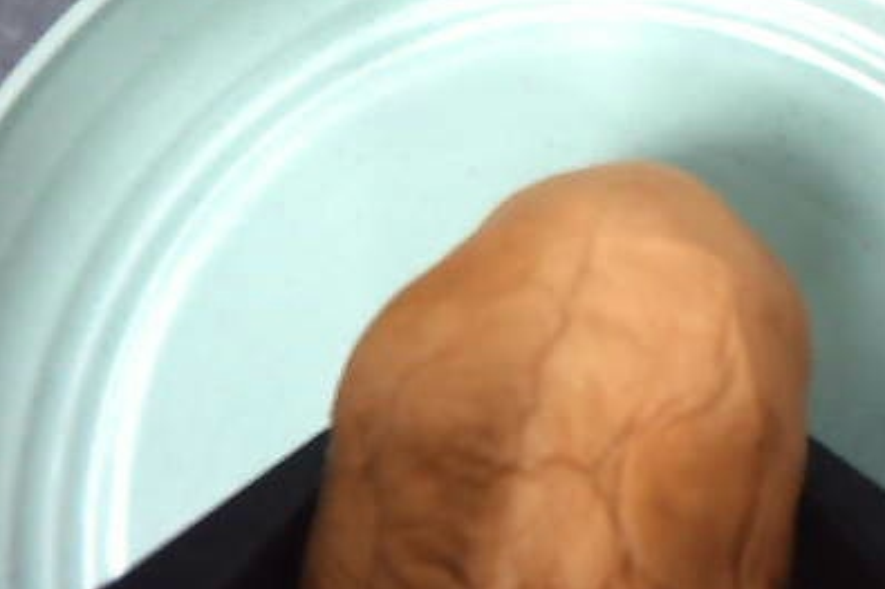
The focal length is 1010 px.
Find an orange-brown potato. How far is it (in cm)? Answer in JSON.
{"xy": [552, 534], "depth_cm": 7.6}
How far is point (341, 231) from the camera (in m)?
0.154
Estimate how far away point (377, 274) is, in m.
0.153
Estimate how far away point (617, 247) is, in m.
0.087
